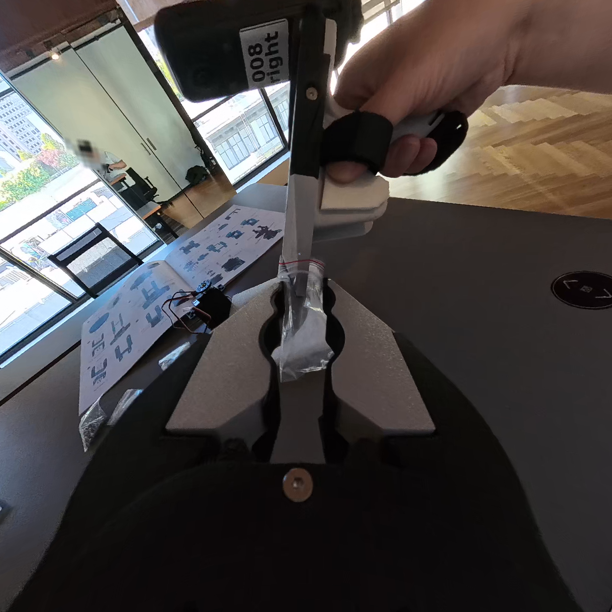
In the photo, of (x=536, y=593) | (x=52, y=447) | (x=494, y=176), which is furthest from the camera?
(x=494, y=176)

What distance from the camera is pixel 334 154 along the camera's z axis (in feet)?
0.444

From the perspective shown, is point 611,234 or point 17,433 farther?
point 17,433

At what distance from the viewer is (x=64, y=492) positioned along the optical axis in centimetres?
24.9

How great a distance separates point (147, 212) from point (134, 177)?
30.7 cm

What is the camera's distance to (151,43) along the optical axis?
7.977ft

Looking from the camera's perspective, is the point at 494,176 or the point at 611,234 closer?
the point at 611,234

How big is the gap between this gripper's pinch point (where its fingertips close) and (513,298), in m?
0.160

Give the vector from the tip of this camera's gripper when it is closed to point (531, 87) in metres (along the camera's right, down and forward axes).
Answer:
(2.307, -2.217, 2.473)

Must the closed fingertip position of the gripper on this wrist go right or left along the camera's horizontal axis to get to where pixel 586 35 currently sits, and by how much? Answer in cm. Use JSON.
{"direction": "right", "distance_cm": 14.9}

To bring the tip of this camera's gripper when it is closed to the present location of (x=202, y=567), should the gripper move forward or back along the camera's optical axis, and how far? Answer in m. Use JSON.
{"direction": "back", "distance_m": 0.112}

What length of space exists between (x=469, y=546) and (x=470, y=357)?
0.160 m

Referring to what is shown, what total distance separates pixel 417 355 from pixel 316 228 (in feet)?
0.305

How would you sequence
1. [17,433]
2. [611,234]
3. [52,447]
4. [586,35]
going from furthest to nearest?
[17,433] > [52,447] > [611,234] > [586,35]

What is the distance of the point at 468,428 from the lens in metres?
0.064

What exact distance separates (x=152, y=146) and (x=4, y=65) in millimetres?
897

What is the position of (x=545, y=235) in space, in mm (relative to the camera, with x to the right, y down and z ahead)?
(201, -60, 216)

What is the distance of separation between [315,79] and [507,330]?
193 mm

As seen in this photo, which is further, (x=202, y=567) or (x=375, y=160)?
(x=375, y=160)

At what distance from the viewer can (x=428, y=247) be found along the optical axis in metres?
0.262

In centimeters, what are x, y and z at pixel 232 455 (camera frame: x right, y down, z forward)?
(-1.7, 3.4, 5.8)

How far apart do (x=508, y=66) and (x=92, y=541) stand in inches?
11.09

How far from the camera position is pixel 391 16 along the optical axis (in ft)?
12.453

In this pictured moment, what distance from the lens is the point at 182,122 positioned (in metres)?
2.413

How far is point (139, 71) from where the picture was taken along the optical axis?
2.147 metres

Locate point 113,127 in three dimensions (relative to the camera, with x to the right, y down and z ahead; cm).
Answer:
(-161.1, -149.9, 215.0)

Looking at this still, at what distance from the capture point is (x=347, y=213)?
0.147m
